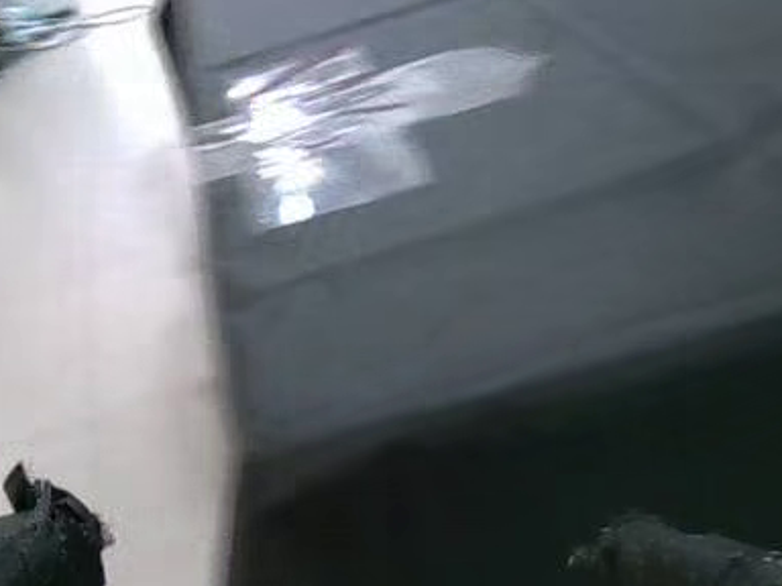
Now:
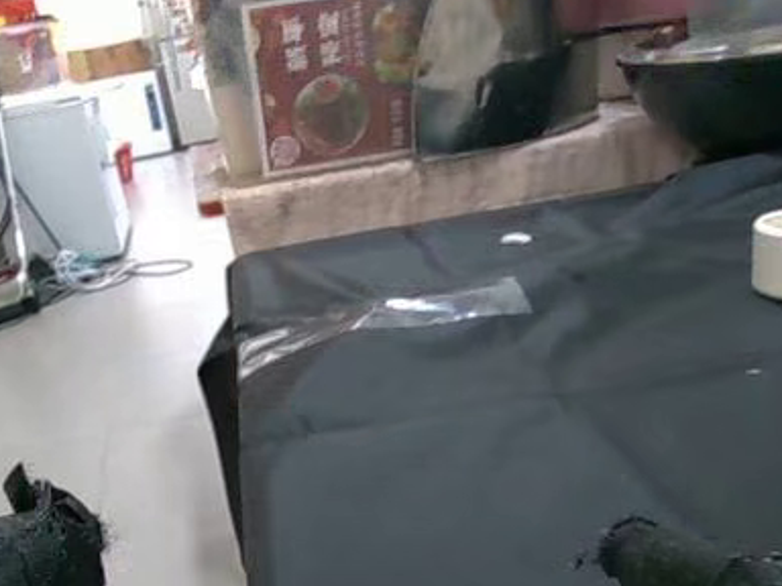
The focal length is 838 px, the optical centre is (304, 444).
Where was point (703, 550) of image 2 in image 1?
on the gripper
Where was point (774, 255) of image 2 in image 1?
out of view
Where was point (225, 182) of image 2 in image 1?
out of view
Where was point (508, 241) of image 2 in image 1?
out of view
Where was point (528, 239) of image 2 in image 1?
out of view
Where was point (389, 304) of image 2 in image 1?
out of view
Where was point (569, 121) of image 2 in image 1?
out of view
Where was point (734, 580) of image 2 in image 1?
on the gripper
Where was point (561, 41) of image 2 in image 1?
out of view
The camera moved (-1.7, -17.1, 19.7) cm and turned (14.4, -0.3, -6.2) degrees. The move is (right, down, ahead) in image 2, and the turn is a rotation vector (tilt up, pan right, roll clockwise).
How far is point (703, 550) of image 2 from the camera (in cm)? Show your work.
In image 1: it moves with the camera, so can't triangulate
Estimated depth ≈ 8.8 cm
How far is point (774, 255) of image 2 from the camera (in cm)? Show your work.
In image 1: out of view, so can't triangulate
Estimated depth ≈ 43.4 cm
